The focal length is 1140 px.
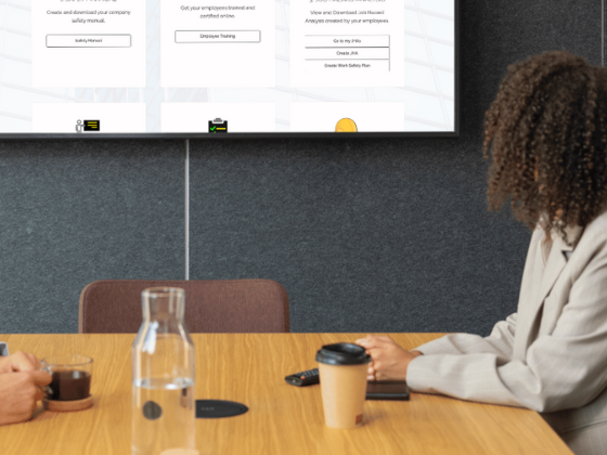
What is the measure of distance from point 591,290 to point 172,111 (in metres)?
1.94

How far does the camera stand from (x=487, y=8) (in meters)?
3.67

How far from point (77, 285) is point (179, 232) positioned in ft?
1.22

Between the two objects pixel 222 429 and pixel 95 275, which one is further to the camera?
pixel 95 275

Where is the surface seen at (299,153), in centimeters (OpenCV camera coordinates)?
(-1, -24, 368)

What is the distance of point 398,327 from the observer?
3.78 meters

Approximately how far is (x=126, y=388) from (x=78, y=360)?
5.9 inches

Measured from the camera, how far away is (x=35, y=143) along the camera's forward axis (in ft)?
11.9

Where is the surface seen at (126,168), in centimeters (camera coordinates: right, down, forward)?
(-57, -19, 365)

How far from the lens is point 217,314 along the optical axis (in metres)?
2.80

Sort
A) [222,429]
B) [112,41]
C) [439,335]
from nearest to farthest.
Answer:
[222,429]
[439,335]
[112,41]

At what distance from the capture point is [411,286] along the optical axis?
3.78 metres

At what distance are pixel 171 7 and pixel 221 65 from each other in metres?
0.24

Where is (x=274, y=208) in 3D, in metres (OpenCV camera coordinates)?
(-0.09, -0.06, 3.70)

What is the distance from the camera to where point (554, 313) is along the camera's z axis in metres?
1.99

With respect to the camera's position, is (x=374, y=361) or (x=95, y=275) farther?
(x=95, y=275)

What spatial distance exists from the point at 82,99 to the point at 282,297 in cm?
116

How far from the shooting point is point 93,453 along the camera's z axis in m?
1.64

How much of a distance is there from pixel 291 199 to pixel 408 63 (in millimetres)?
572

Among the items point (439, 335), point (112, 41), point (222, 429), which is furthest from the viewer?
point (112, 41)

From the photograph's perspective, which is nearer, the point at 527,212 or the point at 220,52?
the point at 527,212

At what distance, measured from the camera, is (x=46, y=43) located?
3512 millimetres

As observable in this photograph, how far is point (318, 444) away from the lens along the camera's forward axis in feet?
5.62
